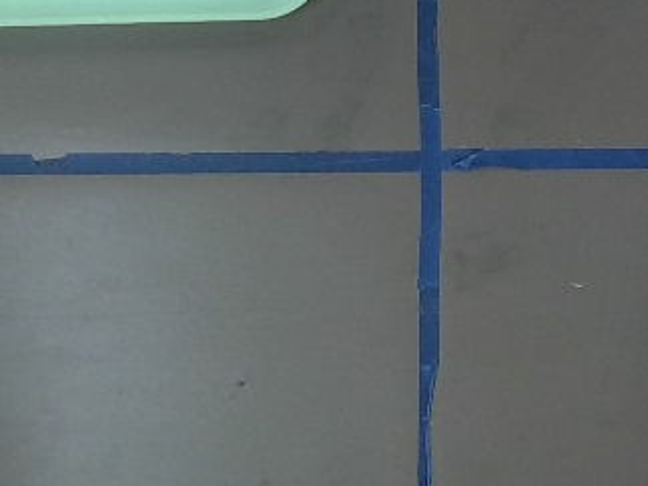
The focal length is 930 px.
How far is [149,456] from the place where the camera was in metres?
0.480

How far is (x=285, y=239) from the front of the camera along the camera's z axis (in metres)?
0.457

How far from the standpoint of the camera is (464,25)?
0.434 metres

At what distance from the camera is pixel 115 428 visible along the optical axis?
0.479 meters

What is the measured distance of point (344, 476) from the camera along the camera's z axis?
47.5 centimetres

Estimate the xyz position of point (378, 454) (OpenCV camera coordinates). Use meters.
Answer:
(0.027, 0.106, 0.472)

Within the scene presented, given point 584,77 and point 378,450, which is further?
point 378,450

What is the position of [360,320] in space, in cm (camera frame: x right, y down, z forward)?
(1.8, 3.8, 46.1)

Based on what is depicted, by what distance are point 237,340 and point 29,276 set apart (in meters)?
0.105

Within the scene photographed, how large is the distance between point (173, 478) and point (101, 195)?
0.478ft

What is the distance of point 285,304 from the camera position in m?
0.462

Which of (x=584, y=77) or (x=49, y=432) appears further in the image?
(x=49, y=432)

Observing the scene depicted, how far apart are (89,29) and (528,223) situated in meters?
0.228

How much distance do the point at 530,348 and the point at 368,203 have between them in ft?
0.355

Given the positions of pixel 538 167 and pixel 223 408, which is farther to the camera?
pixel 223 408

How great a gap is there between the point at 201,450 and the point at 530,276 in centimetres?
18.5

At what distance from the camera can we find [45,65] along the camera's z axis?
45.1 cm

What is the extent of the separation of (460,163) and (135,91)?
0.519 feet

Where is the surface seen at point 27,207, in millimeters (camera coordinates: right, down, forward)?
(-142, -17, 463)

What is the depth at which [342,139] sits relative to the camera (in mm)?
447

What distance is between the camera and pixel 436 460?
1.543 ft
